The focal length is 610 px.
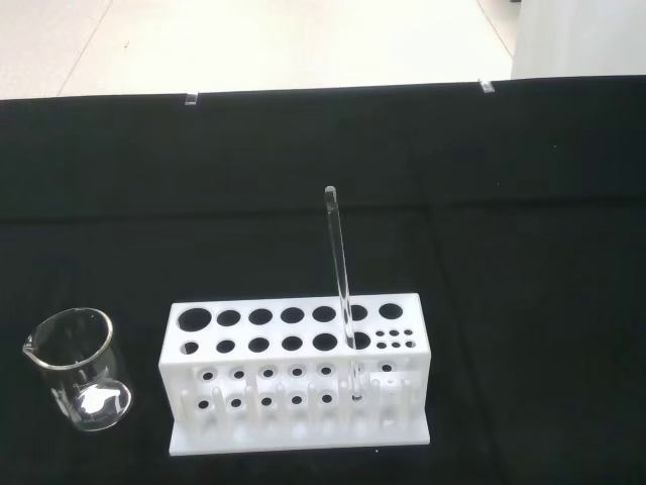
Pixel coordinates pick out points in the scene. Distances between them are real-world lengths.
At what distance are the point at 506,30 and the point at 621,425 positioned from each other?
272.4 cm

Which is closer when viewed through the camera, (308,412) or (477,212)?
(308,412)

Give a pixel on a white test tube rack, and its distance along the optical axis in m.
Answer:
(297, 374), 0.562 m

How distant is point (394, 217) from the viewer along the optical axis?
79.4cm

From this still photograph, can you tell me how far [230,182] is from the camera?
2.815 feet

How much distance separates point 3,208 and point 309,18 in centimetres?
253.5

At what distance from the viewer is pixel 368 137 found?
3.081 feet

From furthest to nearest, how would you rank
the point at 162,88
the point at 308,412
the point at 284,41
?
the point at 284,41
the point at 162,88
the point at 308,412

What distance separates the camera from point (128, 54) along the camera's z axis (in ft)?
9.18

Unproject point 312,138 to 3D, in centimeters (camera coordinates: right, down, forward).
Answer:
(-2.1, -15.9, 93.9)

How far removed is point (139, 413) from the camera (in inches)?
22.82

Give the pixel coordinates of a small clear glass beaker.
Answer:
(81, 370)

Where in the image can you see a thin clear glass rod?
(340, 277)

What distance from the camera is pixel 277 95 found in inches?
41.17

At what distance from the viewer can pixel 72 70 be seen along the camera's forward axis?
2659 millimetres

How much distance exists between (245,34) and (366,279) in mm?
2503

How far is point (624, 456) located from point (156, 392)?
42.7 centimetres

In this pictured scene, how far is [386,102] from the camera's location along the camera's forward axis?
3.353ft

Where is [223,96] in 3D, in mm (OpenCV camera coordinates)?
(-173, -249, 1045)

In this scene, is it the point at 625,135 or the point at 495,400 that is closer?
the point at 495,400
